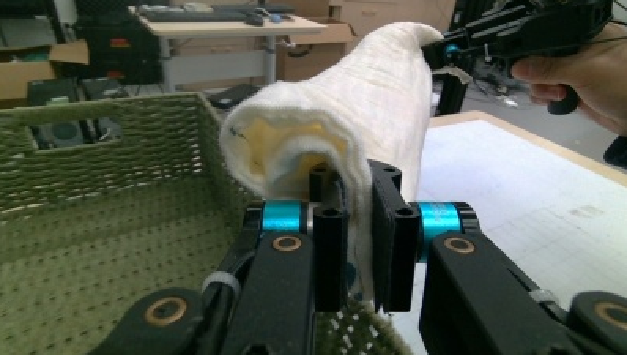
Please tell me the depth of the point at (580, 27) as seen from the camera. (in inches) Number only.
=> 9.7
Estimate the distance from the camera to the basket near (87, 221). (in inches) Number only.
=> 14.6
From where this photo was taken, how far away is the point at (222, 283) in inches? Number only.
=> 2.6
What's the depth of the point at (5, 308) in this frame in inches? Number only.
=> 11.2
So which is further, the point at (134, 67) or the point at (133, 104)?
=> point at (134, 67)
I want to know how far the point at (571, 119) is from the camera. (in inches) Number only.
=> 106.4
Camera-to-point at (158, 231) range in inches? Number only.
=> 14.4
